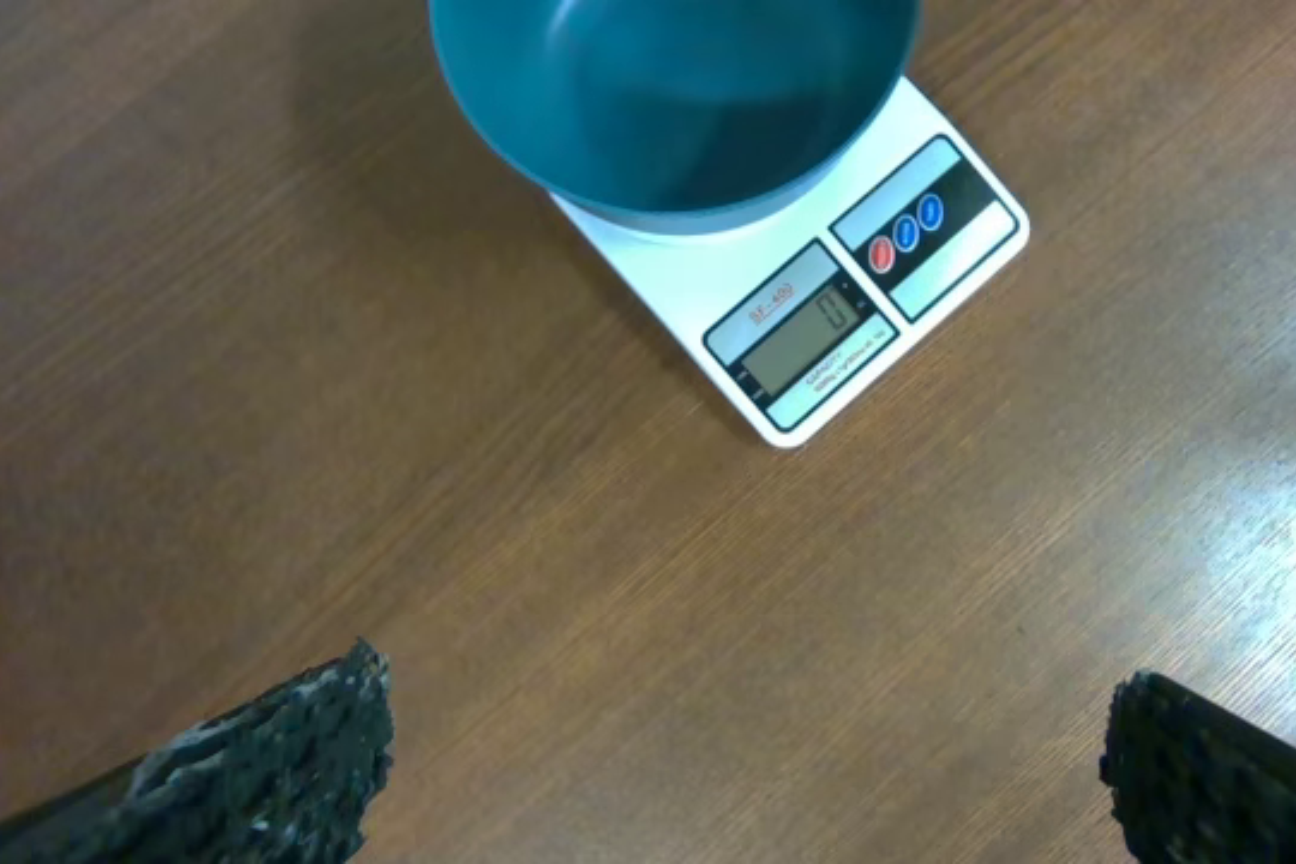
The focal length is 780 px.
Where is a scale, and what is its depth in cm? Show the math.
Position in the image: (795, 298)
Edges: (670, 329), (930, 102)
Span in pixels = sqrt((930 - 670)^2 + (329 - 102)^2) = 345 px
Real span ≈ 15.3 cm
Distance from the camera = focal length * real span / span in pixels = 780 * 15.3 / 345 = 34.6 cm
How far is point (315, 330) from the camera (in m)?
0.356
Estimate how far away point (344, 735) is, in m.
0.085
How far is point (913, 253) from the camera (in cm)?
33.9
